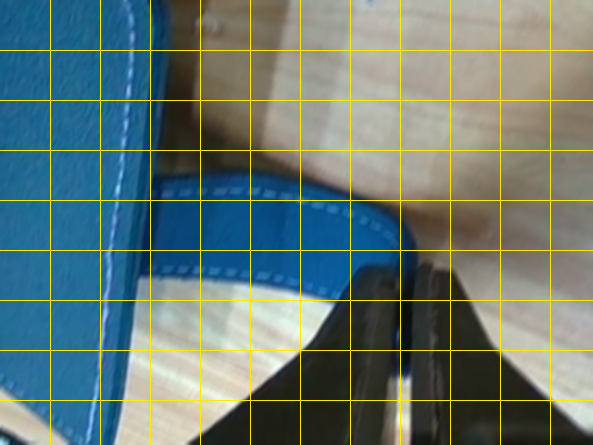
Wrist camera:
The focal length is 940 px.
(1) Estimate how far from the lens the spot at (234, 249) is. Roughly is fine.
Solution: around 165 mm
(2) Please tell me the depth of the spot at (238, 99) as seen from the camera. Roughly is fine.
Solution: around 154 mm
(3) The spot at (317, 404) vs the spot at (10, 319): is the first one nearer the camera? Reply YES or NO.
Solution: YES
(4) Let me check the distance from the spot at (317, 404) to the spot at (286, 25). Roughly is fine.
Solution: around 69 mm
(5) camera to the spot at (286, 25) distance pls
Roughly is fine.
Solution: around 141 mm
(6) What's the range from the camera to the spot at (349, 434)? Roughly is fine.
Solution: around 82 mm
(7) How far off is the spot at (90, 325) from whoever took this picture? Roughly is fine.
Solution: around 163 mm
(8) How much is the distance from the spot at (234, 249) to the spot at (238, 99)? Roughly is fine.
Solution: around 27 mm
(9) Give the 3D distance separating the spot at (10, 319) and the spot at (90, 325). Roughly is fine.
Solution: around 24 mm
